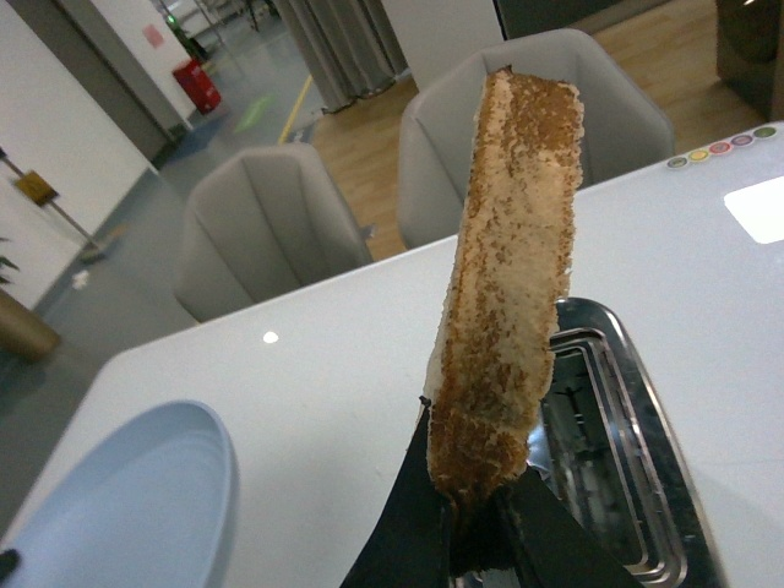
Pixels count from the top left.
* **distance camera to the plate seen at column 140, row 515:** 296 mm
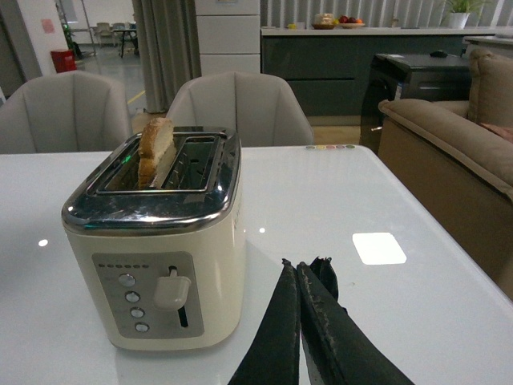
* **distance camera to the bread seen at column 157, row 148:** 337 mm
